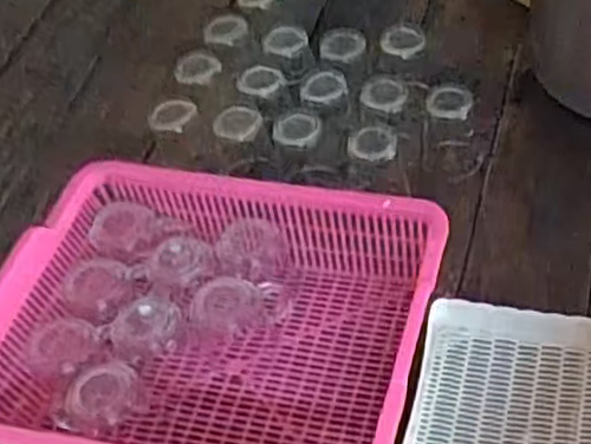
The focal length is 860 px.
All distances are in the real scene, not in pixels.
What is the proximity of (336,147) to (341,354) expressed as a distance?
24.9 cm

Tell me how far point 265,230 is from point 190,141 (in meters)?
0.19

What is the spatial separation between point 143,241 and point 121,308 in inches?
3.77

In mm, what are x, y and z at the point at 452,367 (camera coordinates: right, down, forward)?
(149, 140, 805)

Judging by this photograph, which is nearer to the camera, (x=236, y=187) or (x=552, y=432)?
(x=552, y=432)

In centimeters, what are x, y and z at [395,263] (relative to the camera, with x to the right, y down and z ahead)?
(10.1, 4.2, 86.3)

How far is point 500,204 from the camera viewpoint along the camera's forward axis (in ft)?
3.16

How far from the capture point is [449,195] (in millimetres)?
991

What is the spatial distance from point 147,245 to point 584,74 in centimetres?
67.2

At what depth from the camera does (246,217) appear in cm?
88.9

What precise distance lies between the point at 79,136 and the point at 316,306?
369mm

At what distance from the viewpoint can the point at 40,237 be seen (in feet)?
2.82

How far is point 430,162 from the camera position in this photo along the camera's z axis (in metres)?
0.97

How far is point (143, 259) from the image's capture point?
892 millimetres

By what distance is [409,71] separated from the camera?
101.4 cm

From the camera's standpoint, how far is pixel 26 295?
32.32 inches

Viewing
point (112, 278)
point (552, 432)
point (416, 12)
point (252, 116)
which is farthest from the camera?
point (416, 12)

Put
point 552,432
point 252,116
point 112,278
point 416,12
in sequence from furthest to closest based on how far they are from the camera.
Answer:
point 416,12 > point 252,116 > point 112,278 > point 552,432

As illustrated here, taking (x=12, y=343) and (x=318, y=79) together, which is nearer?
(x=12, y=343)

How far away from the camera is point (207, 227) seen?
0.91 m

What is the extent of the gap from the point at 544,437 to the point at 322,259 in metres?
0.29

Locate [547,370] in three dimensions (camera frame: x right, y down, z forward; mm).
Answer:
(239, 141, 786)
